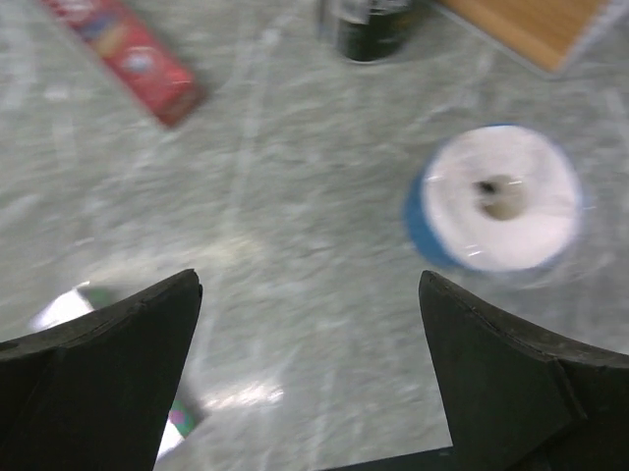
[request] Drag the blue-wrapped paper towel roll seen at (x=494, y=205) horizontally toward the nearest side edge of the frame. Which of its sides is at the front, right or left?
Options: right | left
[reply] right
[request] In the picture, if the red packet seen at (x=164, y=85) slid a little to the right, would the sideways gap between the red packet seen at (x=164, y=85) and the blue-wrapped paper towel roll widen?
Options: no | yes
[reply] no
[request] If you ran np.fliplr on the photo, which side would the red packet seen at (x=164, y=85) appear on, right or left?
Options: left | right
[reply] right
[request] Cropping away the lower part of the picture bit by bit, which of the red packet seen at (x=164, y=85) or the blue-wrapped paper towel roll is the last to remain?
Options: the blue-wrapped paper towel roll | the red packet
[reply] the red packet
